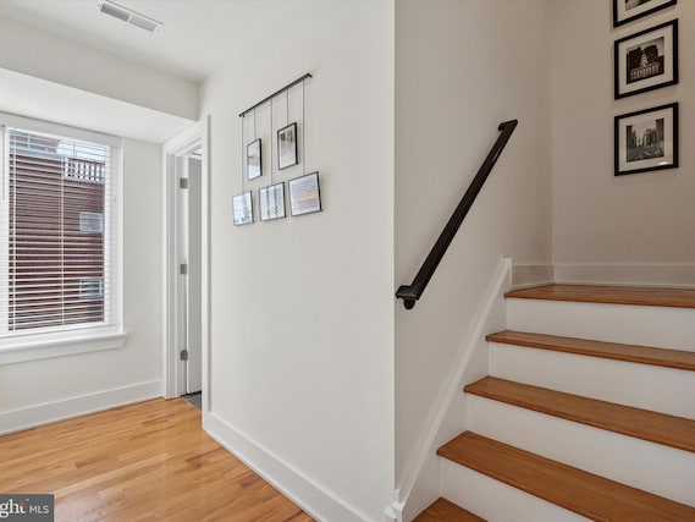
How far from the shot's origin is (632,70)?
7.66 feet

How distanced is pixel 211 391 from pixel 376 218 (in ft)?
6.44

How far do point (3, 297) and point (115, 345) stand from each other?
0.81 m

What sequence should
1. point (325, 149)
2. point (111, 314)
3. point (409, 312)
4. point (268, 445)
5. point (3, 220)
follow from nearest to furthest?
point (409, 312)
point (325, 149)
point (268, 445)
point (3, 220)
point (111, 314)

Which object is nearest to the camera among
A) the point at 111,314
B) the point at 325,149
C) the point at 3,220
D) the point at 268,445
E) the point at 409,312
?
the point at 409,312

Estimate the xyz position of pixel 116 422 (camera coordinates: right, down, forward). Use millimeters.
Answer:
(-1750, 1226, 2807)

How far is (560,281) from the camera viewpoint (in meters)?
2.63

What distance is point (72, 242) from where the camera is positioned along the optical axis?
2982mm

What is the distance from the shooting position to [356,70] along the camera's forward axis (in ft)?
5.04

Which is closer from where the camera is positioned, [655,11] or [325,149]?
[325,149]

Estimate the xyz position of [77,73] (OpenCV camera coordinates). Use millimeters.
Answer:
(-1711, -1188, 2356)

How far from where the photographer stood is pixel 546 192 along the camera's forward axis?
8.45 feet

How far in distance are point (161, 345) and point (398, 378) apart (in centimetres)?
276

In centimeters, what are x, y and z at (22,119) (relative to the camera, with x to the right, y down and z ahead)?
(-239, -105, 275)

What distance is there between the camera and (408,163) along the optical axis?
1.43 metres

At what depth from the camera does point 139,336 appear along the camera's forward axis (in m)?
3.27

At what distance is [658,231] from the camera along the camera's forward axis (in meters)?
2.25

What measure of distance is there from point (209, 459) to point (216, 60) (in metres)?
2.64

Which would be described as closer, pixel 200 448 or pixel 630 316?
pixel 630 316

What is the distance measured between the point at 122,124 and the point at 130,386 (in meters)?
2.19

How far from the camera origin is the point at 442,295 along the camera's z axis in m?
1.59

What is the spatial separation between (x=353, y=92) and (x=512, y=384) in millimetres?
1521

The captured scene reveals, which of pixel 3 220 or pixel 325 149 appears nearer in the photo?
pixel 325 149
